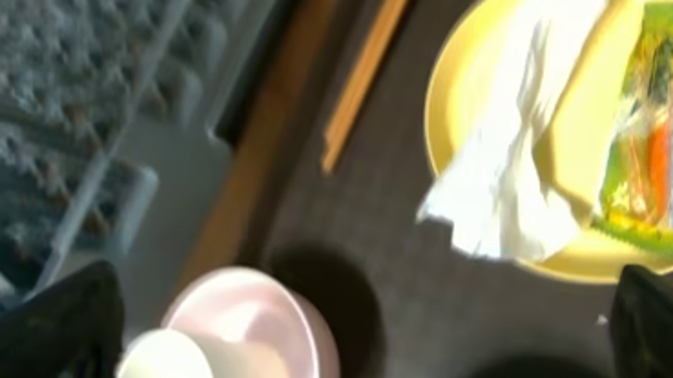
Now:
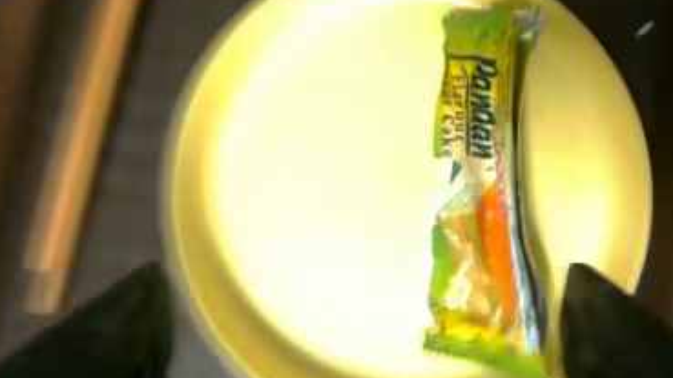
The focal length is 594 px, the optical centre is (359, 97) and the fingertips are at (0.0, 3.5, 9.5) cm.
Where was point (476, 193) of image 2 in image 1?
[650, 125]
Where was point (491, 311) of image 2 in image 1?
[647, 210]
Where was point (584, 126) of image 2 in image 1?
out of view
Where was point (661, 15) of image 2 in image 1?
out of view
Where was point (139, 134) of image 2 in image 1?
[404, 63]
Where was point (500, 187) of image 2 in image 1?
[669, 122]
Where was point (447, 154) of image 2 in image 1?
[632, 95]
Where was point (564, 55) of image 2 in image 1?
out of view
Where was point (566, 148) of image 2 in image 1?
out of view
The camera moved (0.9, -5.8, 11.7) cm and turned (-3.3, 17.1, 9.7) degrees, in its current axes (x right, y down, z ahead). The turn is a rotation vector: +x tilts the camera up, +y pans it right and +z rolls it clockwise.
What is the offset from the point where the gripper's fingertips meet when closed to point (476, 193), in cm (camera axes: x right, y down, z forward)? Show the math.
Same point in image 1: (650, 125)
Lens distortion: small
Without the rotation = (650, 125) rotated by (3.3, -17.1, -9.7) degrees = (452, 59)
Disparity in y = 59 - 193 = -134 px
Pixels from centre = 59 - 97 = -38 px
Depth = (focal length · move down - pixels from centre · move ahead) / disparity = (594 · (-5.8) - (-38) · 11.7) / (-134) = (-3445.2 - (-444.6)) / (-134) = -3000.6 / (-134) = 22.4 cm
Right of the camera = (x - centre x) · depth / focal length = (476 - 359) · 22.4 / 594 = 4.4 cm
Down from the camera = (y - centre y) · depth / focal length = (193 - 97) · 22.4 / 594 = 3.6 cm
Offset = (right, down, depth) - fingertips = (4.4, 3.6, 22.4) - (0.0, 3.5, 9.5) = (4.4, 0.1, 12.9) cm
Would closing now pinch that exact spot? no
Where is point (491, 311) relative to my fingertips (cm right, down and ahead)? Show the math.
Same point in image 1: (647, 210)
Lens distortion: small
Without the rotation = (647, 210) rotated by (3.3, -17.1, -9.7) degrees = (460, 135)
Disparity in y = 135 - 311 = -176 px
Pixels from centre = 135 - 97 = 38 px
Depth = (focal length · move down - pixels from centre · move ahead) / disparity = (594 · (-5.8) - 38 · 11.7) / (-176) = (-3445.2 - 444.6) / (-176) = -3889.8 / (-176) = 22.1 cm
Right of the camera = (x - centre x) · depth / focal length = (491 - 359) · 22.1 / 594 = 4.9 cm
Down from the camera = (y - centre y) · depth / focal length = (311 - 97) · 22.1 / 594 = 8.0 cm
Offset = (right, down, depth) - fingertips = (4.9, 8.0, 22.1) - (0.0, 3.5, 9.5) = (4.9, 4.5, 12.6) cm
Would closing now pinch that exact spot? no
